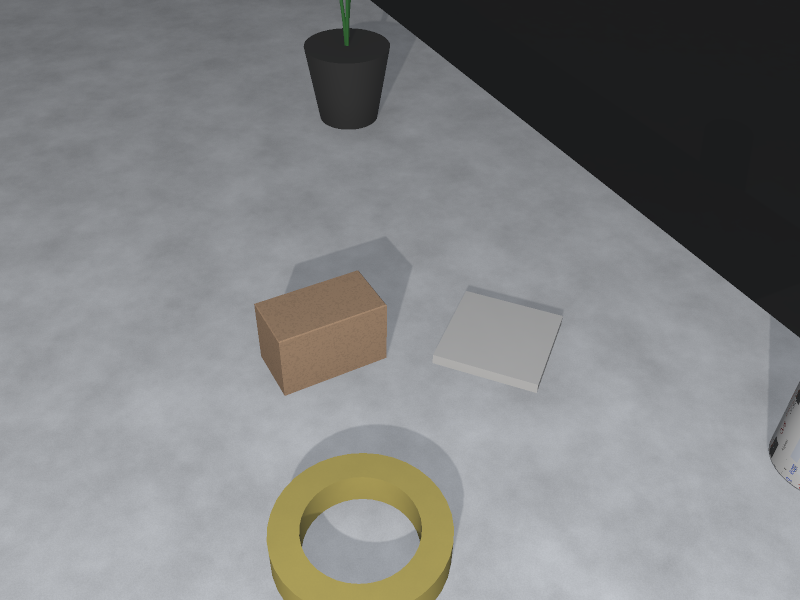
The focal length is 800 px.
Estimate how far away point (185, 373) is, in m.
0.626
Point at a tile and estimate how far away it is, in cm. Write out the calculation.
Location: (499, 341)
Endpoints: (448, 325), (550, 354)
Apparent size = √((550 - 448)² + (354 - 325)²) = 106 px
Real size ≈ 8.7 cm
Distance from the camera = focal length × real size / apparent size = 800 × 8.7 / 106 = 65.7 cm
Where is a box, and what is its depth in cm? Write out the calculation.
Location: (321, 331)
Endpoints: (261, 352), (386, 311)
Apparent size = √((386 - 261)² + (352 - 311)²) = 132 px
Real size ≈ 10.3 cm
Distance from the camera = focal length × real size / apparent size = 800 × 10.3 / 132 = 62.4 cm
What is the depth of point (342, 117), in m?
0.911
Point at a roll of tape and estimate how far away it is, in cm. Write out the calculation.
Location: (354, 485)
Endpoints: (267, 526), (453, 526)
Apparent size = 453 - 267 = 186 px
Real size ≈ 11.5 cm
Distance from the camera = focal length × real size / apparent size = 800 × 11.5 / 186 = 49.5 cm
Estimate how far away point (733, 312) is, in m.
0.692
